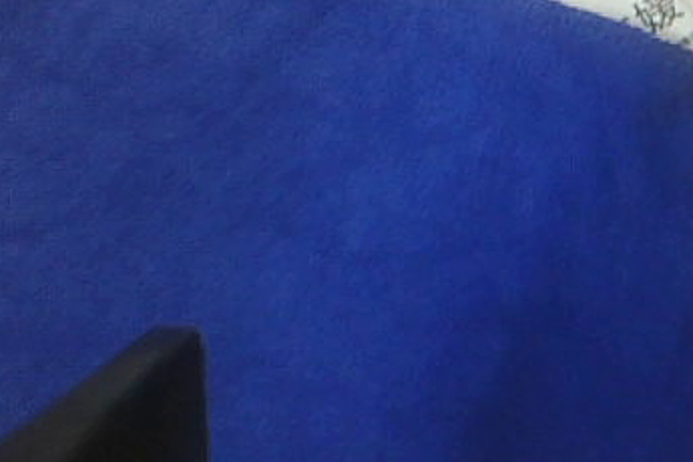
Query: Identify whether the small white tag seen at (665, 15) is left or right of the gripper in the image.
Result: Right
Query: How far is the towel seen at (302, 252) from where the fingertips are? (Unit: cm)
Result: Approx. 12.8 centimetres
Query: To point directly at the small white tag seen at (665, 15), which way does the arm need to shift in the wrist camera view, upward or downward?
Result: Up
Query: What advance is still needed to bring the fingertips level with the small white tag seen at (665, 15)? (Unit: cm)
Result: Approx. 14.7 centimetres
